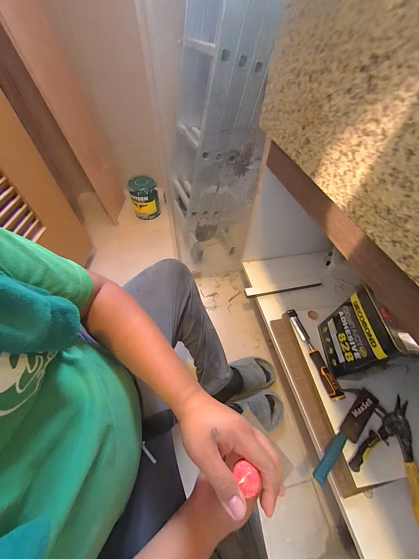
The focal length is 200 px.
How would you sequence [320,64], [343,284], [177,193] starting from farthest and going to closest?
[177,193] > [343,284] > [320,64]

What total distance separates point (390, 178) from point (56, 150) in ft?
5.022

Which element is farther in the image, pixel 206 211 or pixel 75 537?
pixel 206 211

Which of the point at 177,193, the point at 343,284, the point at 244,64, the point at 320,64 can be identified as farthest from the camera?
the point at 177,193

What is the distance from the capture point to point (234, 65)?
663mm

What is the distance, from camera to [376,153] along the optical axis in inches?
9.70

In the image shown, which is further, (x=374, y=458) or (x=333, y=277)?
(x=333, y=277)

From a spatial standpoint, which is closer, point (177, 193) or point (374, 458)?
point (374, 458)

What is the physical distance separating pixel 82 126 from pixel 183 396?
1.737m

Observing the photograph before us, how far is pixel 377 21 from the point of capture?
22.4 cm

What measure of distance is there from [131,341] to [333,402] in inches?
21.93

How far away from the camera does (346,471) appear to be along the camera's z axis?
1.563 ft

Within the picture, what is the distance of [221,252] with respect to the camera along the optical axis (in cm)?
115.1

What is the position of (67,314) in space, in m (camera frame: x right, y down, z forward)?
(-0.148, 0.037, 0.210)

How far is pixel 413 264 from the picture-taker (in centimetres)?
22.4

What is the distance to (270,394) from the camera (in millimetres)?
670

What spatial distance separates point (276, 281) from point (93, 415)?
28.85 inches

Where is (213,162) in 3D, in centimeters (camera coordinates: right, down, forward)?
(1.8, -50.4, 86.9)

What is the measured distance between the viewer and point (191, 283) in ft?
1.927

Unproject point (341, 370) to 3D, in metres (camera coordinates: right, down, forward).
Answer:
(0.361, 0.249, 0.550)

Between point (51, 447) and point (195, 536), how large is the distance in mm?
236

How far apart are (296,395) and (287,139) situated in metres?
0.667

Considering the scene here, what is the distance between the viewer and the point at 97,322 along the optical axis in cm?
31.0
